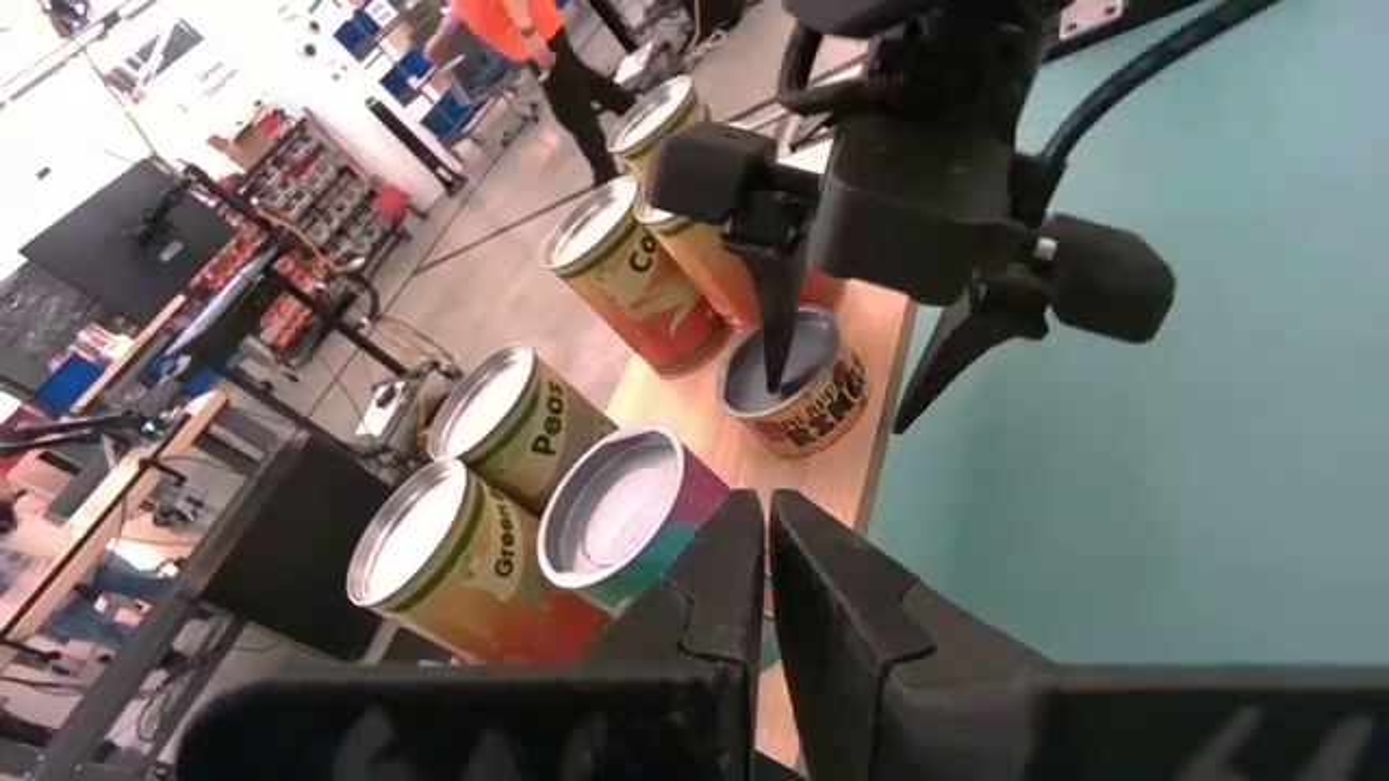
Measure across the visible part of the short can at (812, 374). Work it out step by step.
Real size ≈ 5.7 cm
Edges: (743, 420), (852, 349)
Size in pixels = √((852 - 743)² + (420 - 349)²) = 130 px
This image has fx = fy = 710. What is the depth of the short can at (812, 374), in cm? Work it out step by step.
Depth = focal length · real size / size in pixels = 710 · 5.7 / 130 = 31.1 cm
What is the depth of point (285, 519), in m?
2.262
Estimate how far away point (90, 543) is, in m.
2.246
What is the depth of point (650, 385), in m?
0.434
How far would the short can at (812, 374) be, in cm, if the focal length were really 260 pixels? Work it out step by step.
Depth = focal length · real size / size in pixels = 260 · 5.7 / 130 = 11.4 cm
